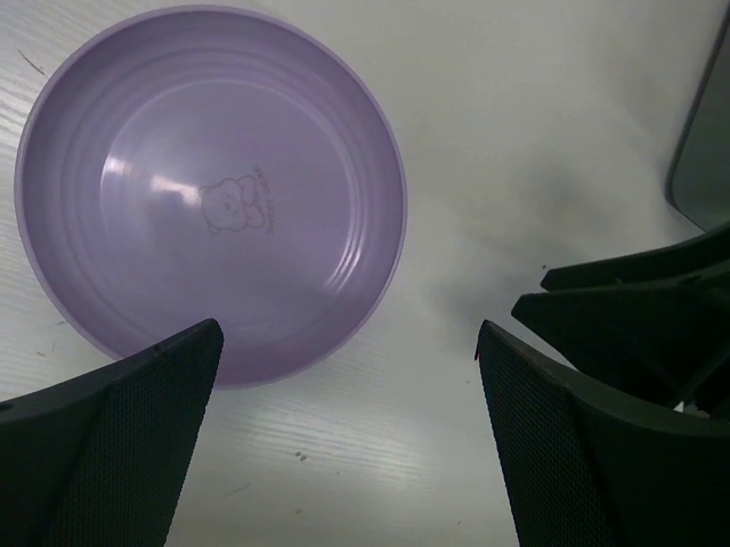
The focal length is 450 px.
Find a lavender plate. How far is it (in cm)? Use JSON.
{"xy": [209, 170], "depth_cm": 24.9}
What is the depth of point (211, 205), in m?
0.252
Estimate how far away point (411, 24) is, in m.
0.289
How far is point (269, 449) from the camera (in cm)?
28.7
